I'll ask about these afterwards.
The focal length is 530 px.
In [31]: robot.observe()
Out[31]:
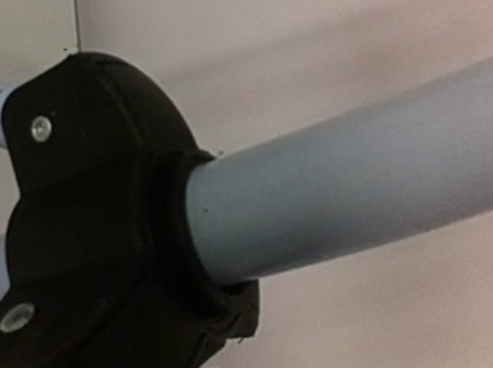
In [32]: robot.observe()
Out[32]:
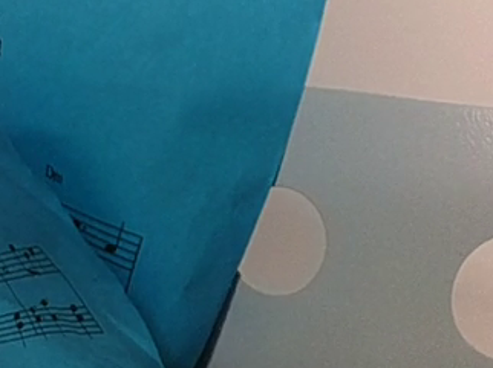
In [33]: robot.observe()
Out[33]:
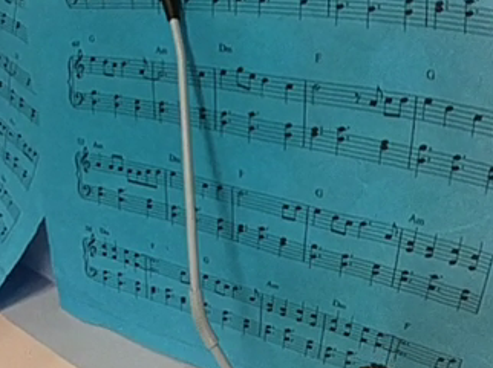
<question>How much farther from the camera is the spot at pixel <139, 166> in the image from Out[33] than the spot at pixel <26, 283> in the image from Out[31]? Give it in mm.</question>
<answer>137 mm</answer>
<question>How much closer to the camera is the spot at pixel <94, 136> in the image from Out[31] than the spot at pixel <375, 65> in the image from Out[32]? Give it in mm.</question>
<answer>337 mm</answer>
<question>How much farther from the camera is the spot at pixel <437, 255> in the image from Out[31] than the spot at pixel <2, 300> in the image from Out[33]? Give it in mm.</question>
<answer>143 mm</answer>
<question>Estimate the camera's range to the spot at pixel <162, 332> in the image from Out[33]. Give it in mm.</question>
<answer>227 mm</answer>
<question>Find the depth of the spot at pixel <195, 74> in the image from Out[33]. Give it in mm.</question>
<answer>175 mm</answer>
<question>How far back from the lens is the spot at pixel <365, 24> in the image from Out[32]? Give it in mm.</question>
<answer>405 mm</answer>
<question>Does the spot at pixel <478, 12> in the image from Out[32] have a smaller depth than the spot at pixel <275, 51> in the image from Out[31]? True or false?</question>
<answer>true</answer>
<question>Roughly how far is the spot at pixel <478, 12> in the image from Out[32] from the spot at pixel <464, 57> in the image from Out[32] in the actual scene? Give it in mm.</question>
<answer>36 mm</answer>
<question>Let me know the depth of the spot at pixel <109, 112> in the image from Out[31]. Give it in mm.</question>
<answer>72 mm</answer>
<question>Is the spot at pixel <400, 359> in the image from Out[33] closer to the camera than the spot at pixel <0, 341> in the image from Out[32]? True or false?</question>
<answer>false</answer>
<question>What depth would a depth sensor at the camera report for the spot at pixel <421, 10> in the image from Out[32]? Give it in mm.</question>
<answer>385 mm</answer>
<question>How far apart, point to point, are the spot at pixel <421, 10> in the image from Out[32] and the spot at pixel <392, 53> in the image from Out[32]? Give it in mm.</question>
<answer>43 mm</answer>
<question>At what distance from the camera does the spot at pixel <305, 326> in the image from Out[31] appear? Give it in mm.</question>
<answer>436 mm</answer>
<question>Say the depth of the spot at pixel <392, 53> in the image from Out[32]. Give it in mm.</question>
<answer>400 mm</answer>
